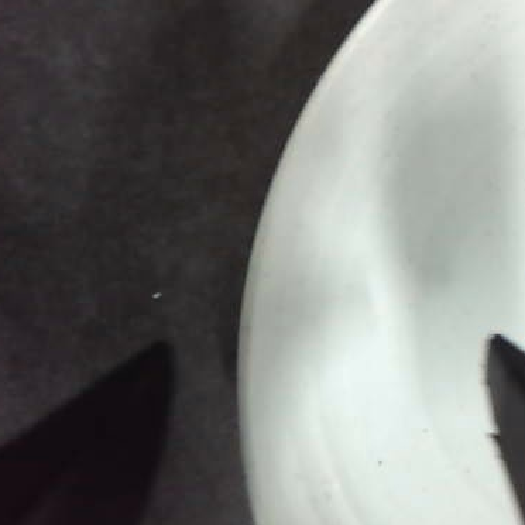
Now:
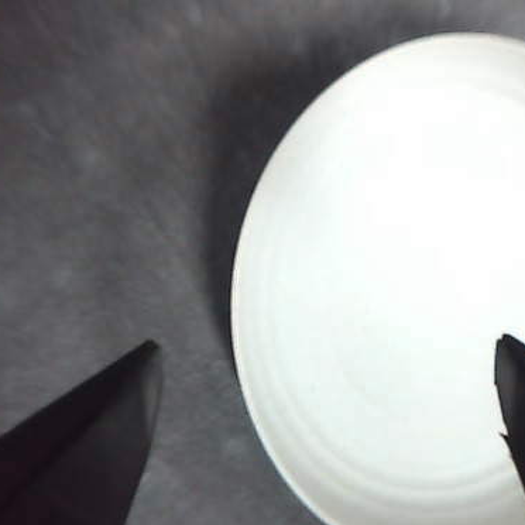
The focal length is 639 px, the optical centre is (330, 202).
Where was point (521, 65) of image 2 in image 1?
out of view
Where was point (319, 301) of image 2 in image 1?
out of view
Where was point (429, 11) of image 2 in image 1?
out of view
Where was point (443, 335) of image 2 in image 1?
out of view
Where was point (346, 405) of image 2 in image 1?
out of view
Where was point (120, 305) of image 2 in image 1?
out of view
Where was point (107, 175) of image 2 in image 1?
out of view
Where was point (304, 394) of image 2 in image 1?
out of view
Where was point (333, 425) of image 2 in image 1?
out of view
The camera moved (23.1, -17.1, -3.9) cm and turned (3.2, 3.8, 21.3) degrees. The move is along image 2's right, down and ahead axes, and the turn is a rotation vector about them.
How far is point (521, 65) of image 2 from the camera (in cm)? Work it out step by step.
In image 1: out of view, so can't triangulate
Depth by eye: about 28.1 cm
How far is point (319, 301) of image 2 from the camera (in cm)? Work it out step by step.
In image 1: out of view, so can't triangulate
Depth by eye: about 25.8 cm
